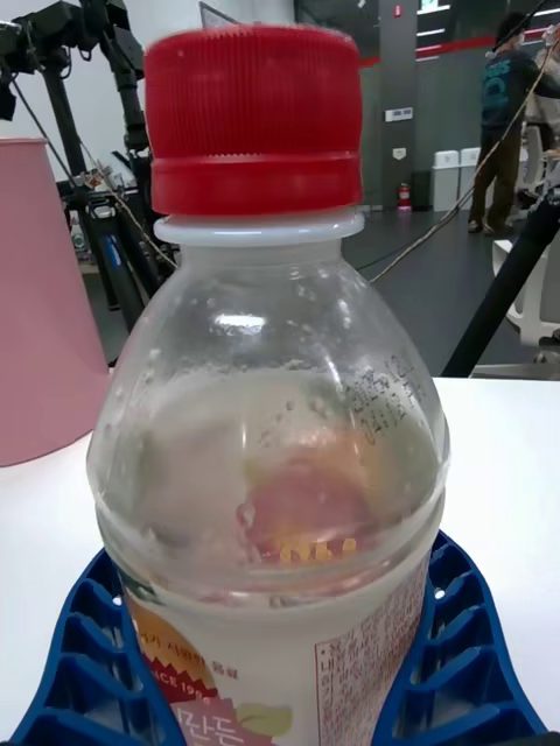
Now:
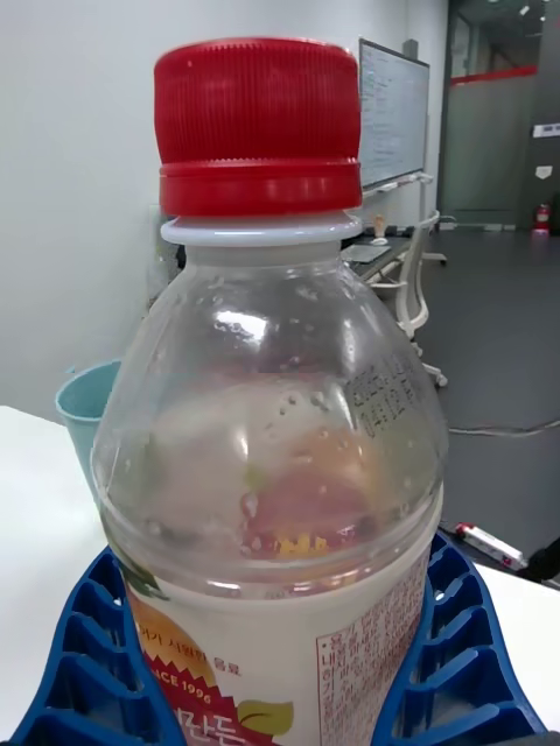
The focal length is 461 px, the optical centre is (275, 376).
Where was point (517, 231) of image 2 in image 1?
[384, 210]
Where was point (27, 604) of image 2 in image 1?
out of view
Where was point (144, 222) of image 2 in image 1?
out of view
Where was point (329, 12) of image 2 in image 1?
out of view
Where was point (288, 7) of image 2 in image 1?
out of view
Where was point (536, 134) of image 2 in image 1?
[387, 119]
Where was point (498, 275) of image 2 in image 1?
[370, 246]
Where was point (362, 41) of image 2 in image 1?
[203, 6]
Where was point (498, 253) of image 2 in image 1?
[369, 229]
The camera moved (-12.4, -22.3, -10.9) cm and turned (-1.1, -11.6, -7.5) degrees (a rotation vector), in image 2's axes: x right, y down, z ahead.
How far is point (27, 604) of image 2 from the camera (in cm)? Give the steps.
In image 1: out of view, so can't triangulate
Estimated depth ≈ 53.7 cm
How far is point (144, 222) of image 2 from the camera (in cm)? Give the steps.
In image 1: out of view, so can't triangulate
Estimated depth ≈ 195.1 cm
